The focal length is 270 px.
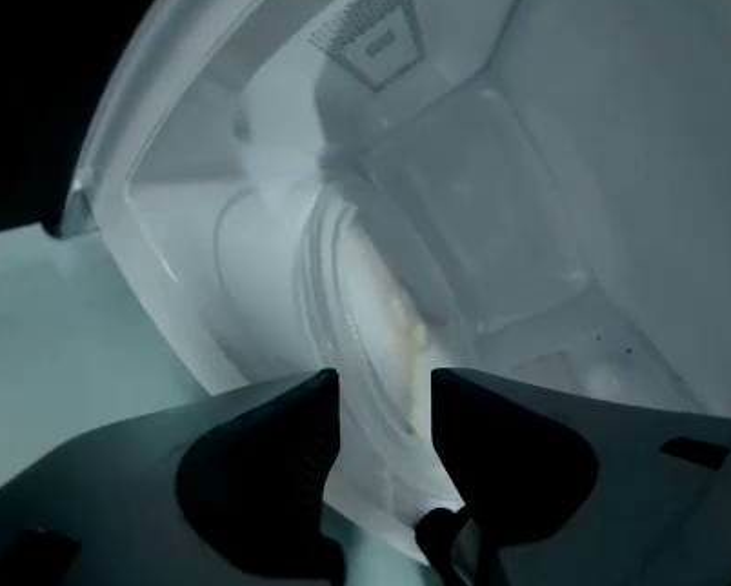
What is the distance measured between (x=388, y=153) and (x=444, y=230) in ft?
0.371

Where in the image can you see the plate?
(370, 303)

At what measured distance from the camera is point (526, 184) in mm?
257

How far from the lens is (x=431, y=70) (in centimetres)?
18.5

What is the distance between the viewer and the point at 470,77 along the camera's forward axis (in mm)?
202

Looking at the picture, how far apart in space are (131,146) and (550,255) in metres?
0.367

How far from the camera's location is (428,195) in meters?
0.298

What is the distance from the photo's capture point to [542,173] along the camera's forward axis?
244 millimetres

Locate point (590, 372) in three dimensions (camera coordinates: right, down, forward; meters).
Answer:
(0.207, 0.084, 0.216)

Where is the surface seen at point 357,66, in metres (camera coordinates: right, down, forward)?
(-0.007, -0.143, 0.138)

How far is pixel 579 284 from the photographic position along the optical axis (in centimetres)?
28.4

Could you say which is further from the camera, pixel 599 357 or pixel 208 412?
pixel 599 357

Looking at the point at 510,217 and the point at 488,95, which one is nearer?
the point at 488,95

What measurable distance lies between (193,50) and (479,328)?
390 millimetres

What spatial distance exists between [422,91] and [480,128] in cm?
7.7

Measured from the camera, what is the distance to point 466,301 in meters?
0.352

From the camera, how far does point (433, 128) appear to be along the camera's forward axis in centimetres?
25.5

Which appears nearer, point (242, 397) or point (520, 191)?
point (242, 397)
